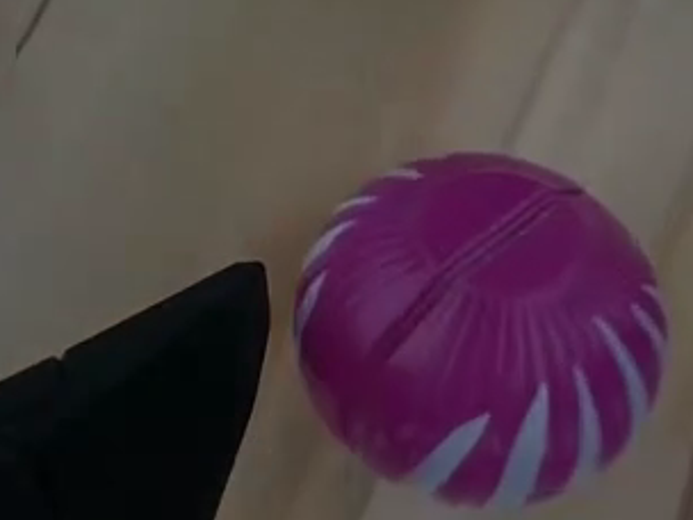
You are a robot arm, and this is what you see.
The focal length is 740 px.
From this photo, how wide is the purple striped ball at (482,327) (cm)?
5 centimetres or so.
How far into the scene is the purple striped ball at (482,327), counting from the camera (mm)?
Approximately 95 millimetres.
